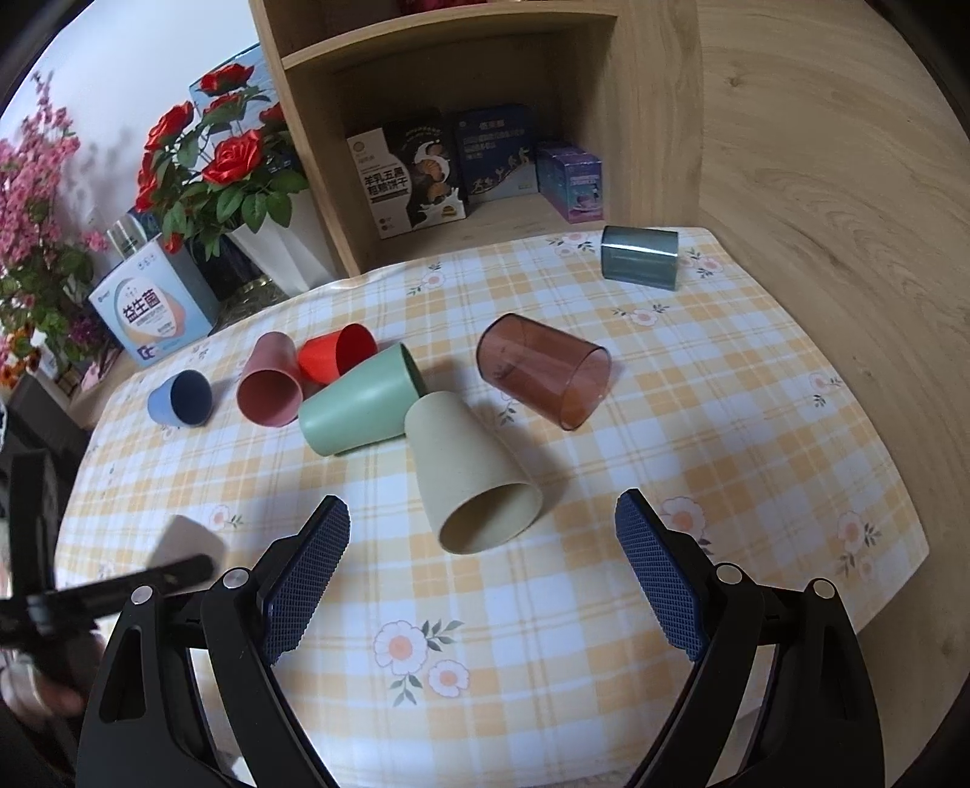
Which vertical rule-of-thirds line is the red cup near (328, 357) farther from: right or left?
Right
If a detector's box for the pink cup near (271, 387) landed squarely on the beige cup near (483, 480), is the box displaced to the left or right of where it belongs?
Right
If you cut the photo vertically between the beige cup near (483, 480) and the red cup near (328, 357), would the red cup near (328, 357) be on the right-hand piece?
No
